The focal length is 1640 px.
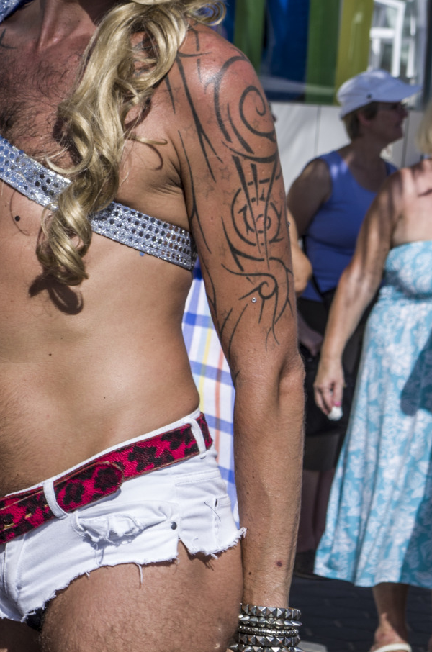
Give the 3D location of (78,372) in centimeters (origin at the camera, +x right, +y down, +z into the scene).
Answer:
(-20, 7, 236)

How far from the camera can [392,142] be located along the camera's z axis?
24.5ft

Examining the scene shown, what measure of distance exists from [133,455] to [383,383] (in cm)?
413

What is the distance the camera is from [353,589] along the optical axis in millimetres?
7814

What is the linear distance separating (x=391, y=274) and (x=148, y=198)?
13.6 ft

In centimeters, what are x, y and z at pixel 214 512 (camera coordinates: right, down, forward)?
(0, 27, 239)

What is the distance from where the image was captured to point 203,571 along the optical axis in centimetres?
237

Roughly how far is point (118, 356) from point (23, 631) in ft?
1.50

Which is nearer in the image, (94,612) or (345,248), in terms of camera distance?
(94,612)

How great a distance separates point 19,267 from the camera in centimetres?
238

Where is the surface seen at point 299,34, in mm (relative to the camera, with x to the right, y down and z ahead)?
(509, -1776, 9980)

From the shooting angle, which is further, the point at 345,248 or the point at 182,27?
the point at 345,248

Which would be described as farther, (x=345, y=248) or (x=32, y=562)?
(x=345, y=248)

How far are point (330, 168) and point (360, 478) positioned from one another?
160 cm

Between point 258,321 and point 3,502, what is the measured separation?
465 mm

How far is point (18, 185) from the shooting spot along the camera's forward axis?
2.38 metres

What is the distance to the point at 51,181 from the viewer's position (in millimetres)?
2355

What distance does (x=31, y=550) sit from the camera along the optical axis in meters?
2.38

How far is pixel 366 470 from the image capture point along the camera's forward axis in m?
6.49

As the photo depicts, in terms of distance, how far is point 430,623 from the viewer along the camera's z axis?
729cm

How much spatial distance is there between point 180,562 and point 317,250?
524 centimetres
